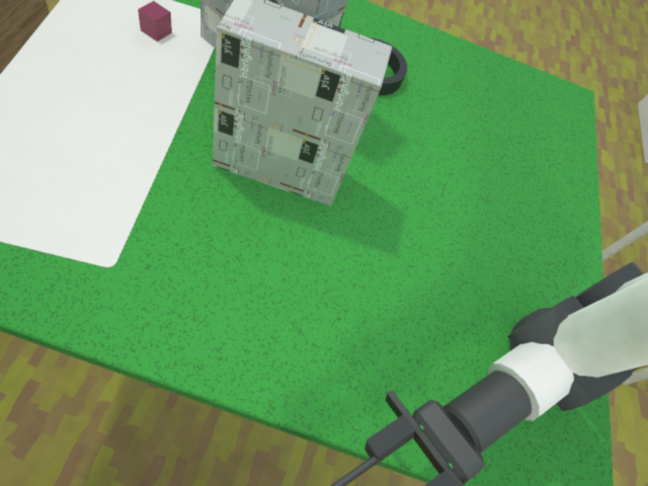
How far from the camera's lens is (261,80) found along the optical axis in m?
0.450

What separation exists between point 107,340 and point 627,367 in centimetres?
44.6

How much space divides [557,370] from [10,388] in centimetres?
119.8

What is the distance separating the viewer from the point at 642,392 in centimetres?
148.3

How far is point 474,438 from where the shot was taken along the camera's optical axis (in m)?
0.364

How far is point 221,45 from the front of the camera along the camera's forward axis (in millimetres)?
428

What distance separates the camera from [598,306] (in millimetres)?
354

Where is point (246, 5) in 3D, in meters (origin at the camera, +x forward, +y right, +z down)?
(0.436, -0.072, -0.221)

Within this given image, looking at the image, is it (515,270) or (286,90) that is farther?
(515,270)

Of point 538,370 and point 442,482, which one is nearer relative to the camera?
point 442,482

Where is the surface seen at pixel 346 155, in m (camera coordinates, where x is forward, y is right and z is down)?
(0.506, 0.025, -0.095)

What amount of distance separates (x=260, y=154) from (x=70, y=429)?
0.927 meters

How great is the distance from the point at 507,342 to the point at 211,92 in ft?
1.630

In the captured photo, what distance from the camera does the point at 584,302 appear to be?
0.437m

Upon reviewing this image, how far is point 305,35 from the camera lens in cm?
43.3

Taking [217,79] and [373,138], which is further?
[373,138]

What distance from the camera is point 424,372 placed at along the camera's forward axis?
508 mm
